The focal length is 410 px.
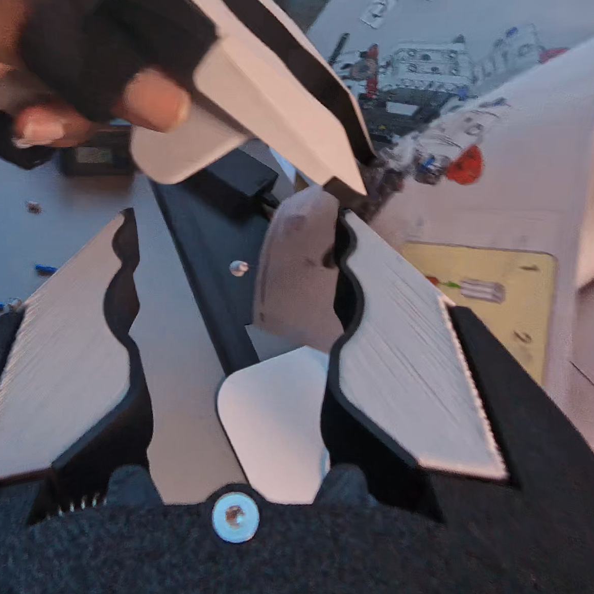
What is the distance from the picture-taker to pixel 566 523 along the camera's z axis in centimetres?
6.5

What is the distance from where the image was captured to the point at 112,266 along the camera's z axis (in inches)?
3.81

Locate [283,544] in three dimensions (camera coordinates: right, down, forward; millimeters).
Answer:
(-2, 29, 53)

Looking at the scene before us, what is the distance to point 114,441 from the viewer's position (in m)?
0.07

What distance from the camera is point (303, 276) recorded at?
0.595ft

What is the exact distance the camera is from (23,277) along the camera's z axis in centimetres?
29.3

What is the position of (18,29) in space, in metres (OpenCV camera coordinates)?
(-0.078, -0.075, 0.097)

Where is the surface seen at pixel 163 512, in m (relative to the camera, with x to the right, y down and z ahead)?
(-0.018, 0.027, 0.054)

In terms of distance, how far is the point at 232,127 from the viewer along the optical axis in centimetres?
11.9

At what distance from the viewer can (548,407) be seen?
7.8cm

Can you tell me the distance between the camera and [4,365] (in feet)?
0.23

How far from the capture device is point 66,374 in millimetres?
72
